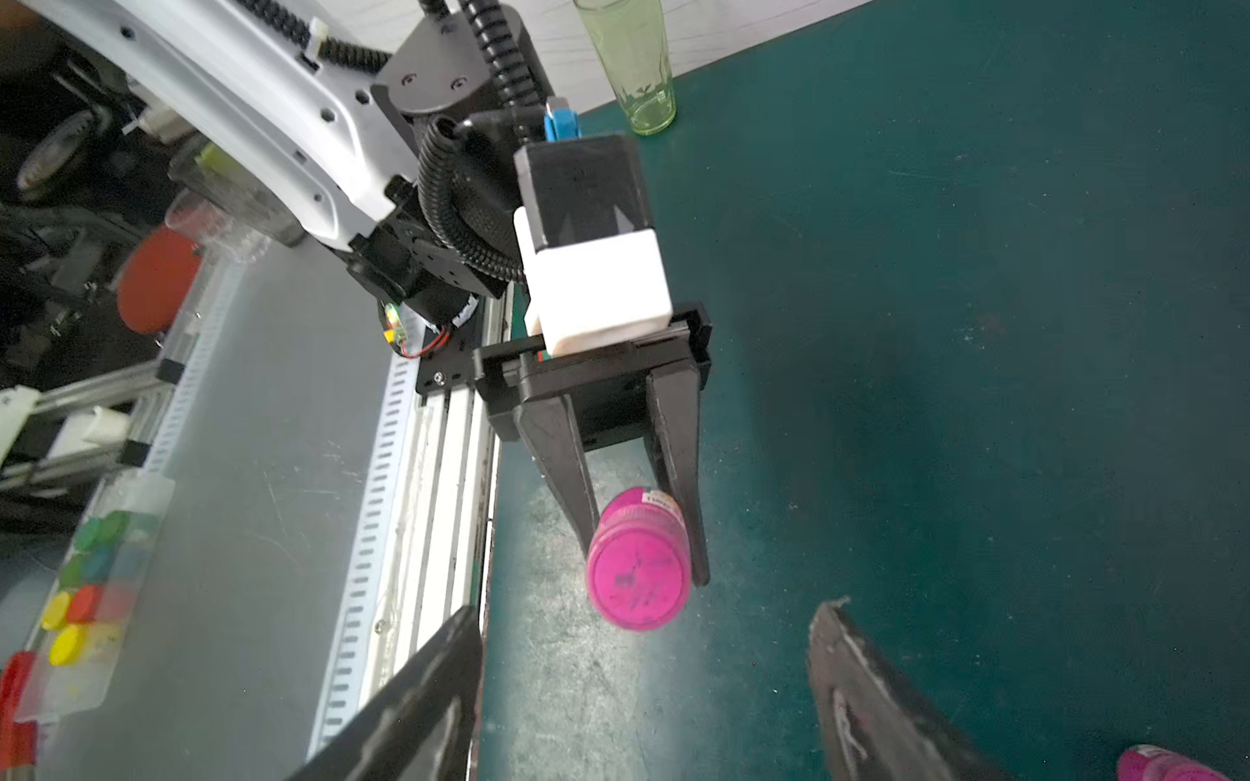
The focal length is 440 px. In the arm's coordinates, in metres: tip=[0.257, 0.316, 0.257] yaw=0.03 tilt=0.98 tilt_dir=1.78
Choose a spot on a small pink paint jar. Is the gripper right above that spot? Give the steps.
Small pink paint jar: at (640, 546)
Where the gripper would land: (731, 632)
Offset right in the picture ≈ -0.009 m
Offset up in the picture ≈ 0.022 m
Picture right, in the arm's axes = (cos(yaw), sin(yaw)) = (cos(0.03), sin(0.03)) = (1.000, 0.030)
Picture up, in the arm's axes = (-sin(yaw), cos(yaw)) = (-0.030, 1.000)
Move = offset right × picture right + offset up × picture up = -0.009 × (1.000, 0.030) + 0.022 × (-0.030, 1.000) = (-0.010, 0.022) m
New position = tip + move = (0.257, 0.316) + (-0.010, 0.022) = (0.247, 0.338) m
Distance to move = √((-0.010)² + 0.022²) = 0.024 m
Lined up (within 0.02 m)? 0.024 ≥ 0.02, so no
